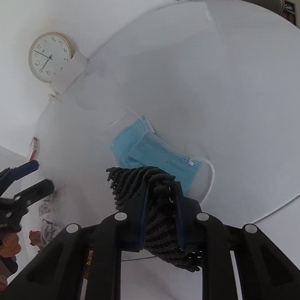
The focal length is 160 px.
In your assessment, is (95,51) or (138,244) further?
(95,51)

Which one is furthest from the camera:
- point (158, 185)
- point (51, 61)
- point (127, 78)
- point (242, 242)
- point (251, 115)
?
point (51, 61)

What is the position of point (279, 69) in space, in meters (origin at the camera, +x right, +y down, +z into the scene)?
(0.188, -0.119, 0.151)

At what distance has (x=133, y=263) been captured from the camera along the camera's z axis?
183 mm

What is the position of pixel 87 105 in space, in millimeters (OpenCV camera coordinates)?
(-184, -129, 428)

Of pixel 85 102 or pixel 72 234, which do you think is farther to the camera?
pixel 85 102

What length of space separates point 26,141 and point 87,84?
809mm

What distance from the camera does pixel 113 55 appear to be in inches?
18.95

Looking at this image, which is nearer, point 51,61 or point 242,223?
point 242,223

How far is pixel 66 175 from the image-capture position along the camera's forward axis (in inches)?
14.29

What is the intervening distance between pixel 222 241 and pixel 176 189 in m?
0.059

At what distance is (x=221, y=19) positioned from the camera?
25.6 cm

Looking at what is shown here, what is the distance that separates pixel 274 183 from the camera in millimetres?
125

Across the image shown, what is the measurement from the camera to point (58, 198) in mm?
358

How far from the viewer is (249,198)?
5.38 inches

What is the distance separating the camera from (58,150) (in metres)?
0.454

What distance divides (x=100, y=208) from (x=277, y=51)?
407mm

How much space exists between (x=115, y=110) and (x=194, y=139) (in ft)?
0.649

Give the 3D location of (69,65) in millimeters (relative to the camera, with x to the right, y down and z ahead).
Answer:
(-359, -365, 557)

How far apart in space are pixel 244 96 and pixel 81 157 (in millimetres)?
344

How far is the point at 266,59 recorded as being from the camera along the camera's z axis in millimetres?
168

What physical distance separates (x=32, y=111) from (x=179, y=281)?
1041mm

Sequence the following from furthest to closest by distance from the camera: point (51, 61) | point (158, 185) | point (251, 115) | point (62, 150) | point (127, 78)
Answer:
point (51, 61)
point (62, 150)
point (127, 78)
point (251, 115)
point (158, 185)
